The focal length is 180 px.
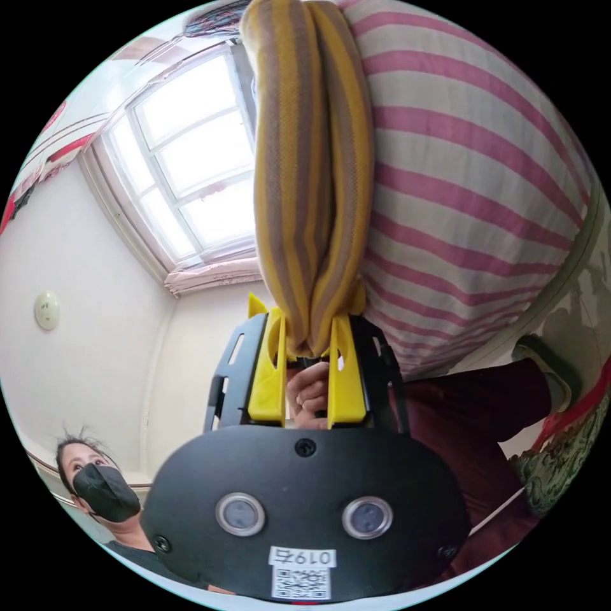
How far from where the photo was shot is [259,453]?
42 mm

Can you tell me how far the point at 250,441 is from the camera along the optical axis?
45mm

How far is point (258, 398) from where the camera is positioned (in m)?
0.066

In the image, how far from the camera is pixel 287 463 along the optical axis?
0.132ft

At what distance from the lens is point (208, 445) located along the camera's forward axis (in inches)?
1.65

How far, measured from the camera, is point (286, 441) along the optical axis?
0.046 m

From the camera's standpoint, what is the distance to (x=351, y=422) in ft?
0.198

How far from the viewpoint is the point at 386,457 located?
0.040m

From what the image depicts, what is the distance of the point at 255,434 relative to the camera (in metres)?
0.047
